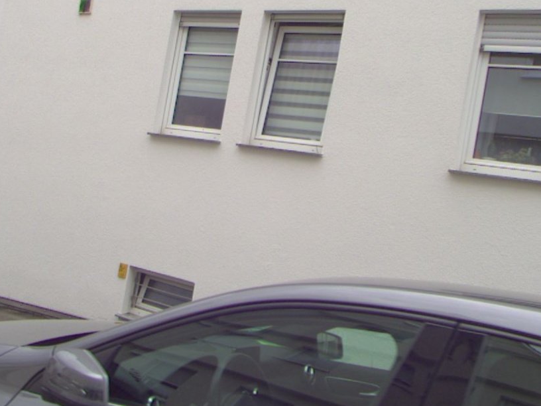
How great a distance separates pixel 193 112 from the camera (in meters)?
7.45

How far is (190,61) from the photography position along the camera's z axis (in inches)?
273

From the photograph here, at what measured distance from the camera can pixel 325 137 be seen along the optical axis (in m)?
6.11

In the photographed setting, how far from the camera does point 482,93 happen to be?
5478 mm

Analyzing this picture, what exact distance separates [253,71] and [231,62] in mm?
493

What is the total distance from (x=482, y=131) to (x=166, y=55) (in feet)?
10.8

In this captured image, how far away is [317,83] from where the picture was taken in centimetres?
636

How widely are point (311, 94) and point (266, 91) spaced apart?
44 centimetres

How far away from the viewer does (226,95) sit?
6.73 metres

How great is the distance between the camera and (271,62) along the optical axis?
642cm

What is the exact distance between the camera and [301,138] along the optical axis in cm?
644

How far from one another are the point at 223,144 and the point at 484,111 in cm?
241

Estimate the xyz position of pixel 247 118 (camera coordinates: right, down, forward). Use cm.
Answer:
(-23, -79, 634)

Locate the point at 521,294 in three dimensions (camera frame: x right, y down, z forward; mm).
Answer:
(1897, 672, 5088)

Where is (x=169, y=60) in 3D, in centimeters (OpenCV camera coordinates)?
(-107, -145, 686)

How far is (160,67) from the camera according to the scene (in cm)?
689
